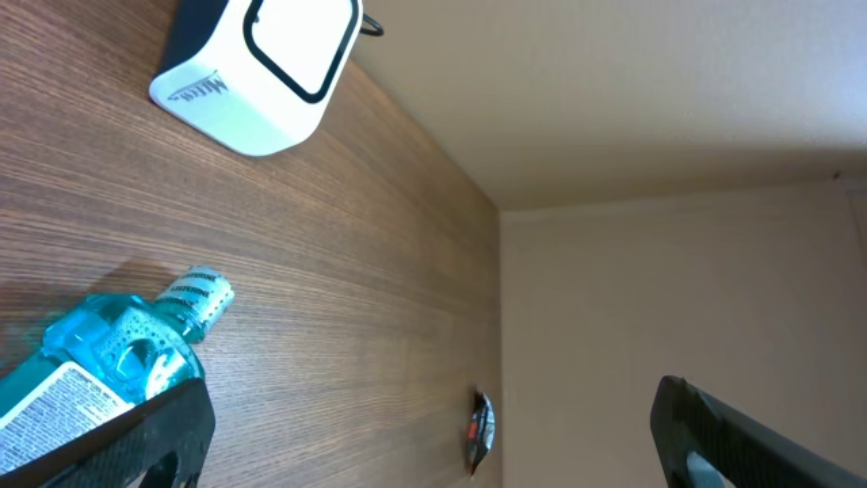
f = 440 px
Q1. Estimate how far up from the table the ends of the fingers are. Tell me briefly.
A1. To bring its tips level with the table, the hand must descend 20 centimeters.

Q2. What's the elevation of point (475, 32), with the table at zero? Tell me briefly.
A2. Relative to the table, the height of point (475, 32) is 13 centimeters.

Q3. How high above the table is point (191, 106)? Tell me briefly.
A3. Measured up from the table, point (191, 106) is at 2 centimeters.

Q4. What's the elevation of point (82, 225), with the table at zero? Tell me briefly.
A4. Point (82, 225) is 0 centimeters above the table.

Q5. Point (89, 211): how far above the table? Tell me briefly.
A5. Measured up from the table, point (89, 211) is at 0 centimeters.

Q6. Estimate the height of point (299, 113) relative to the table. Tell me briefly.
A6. Point (299, 113) is 6 centimeters above the table.

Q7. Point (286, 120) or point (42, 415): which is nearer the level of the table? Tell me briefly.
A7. The one that's lower is point (42, 415).

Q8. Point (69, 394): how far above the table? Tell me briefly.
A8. Measured up from the table, point (69, 394) is at 3 centimeters.

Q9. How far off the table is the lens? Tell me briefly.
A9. The camera is 24 centimeters above the table.

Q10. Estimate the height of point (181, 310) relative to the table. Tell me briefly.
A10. Measured up from the table, point (181, 310) is at 3 centimeters.

